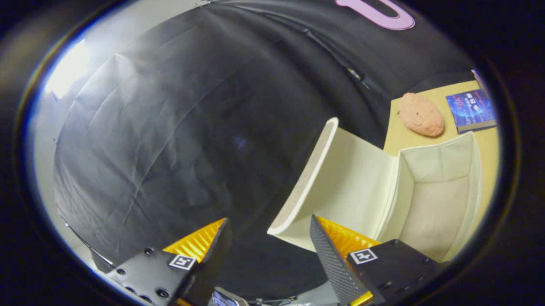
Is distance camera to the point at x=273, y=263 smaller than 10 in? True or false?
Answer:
false
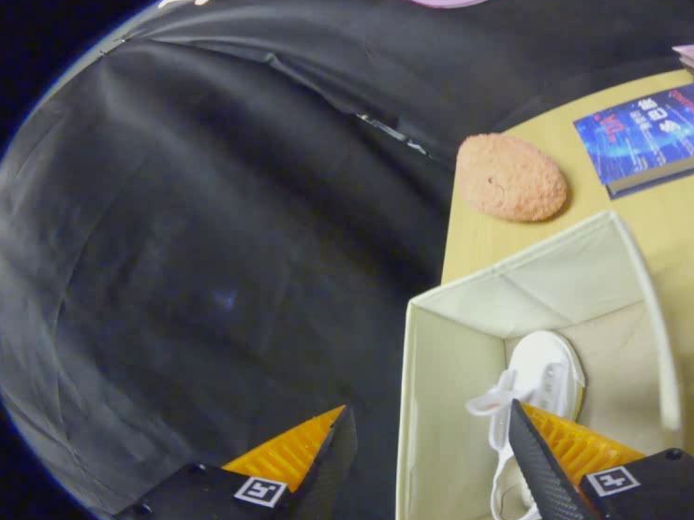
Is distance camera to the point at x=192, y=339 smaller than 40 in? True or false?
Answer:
true
